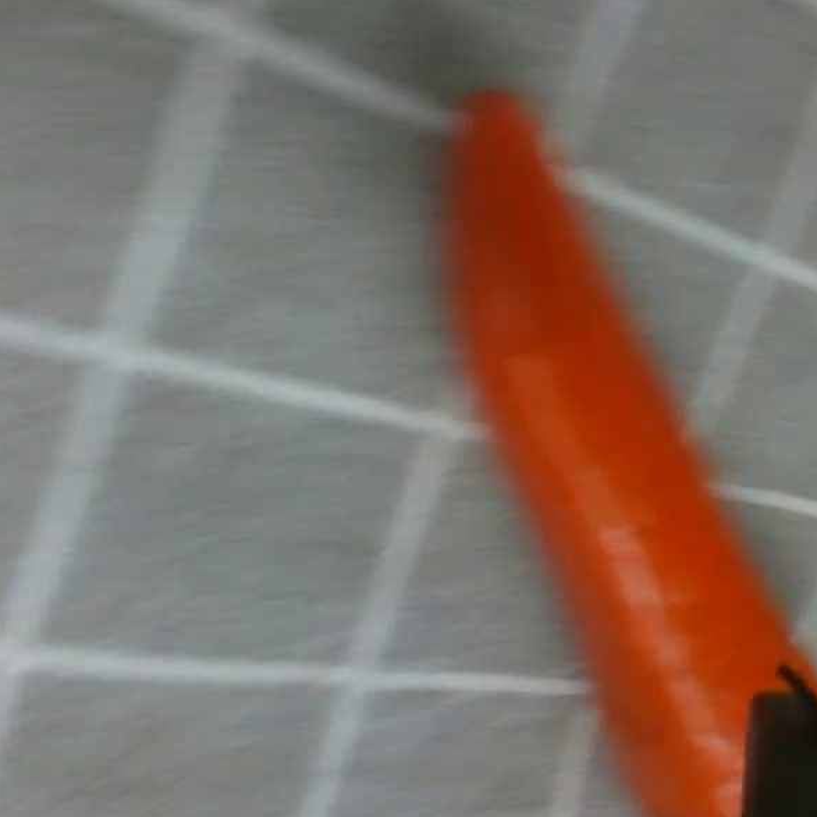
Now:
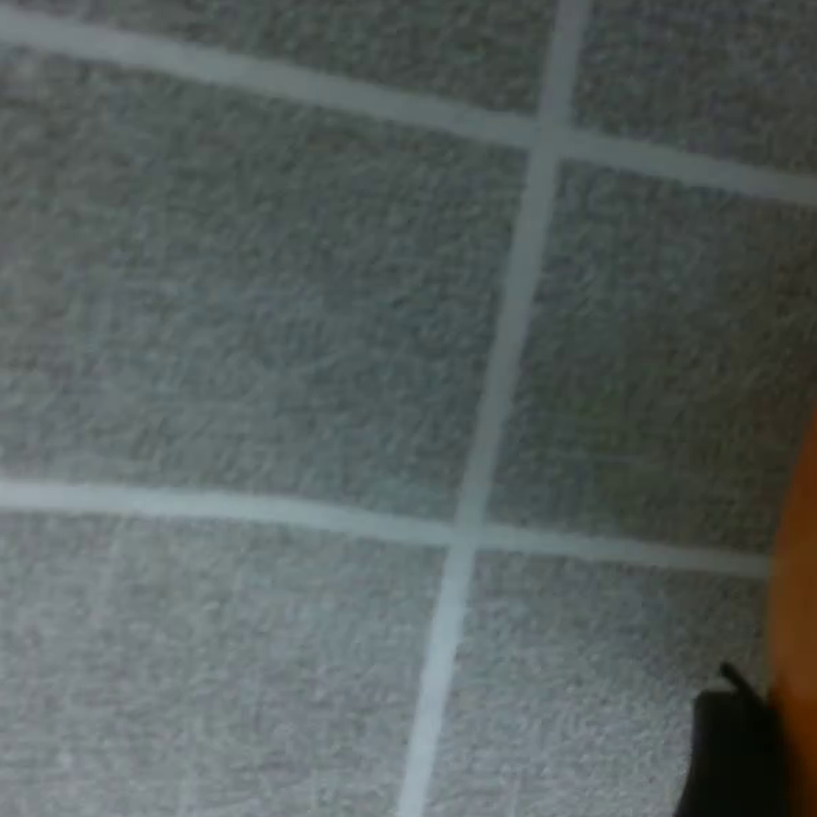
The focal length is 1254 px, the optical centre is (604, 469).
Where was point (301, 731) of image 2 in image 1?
[709, 146]
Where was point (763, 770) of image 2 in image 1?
on the gripper
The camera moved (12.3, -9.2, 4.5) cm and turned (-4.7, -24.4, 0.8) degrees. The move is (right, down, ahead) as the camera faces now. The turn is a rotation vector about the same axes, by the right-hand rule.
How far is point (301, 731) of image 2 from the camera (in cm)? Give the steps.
Match in image 1: (709, 146)
Lens distortion: small
Corrected for the turn = (709, 146) rotated by (4.7, 24.4, -0.8) degrees = (1310, -29)
Shift in x = 1310 - 301 = 1009 px
Pixels from centre = 1310 - 604 = 706 px
Depth = (focal length * move right - pixels from centre * move ahead) / shift = (1254 * 12.3 - 706 * 4.5) / 1009 = (15424.2 - 3177) / 1009 = 12247.2 / 1009 = 12.1 cm
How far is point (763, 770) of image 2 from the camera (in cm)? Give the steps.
Match in image 1: it moves with the camera, so can't triangulate
Depth ~ 9.7 cm
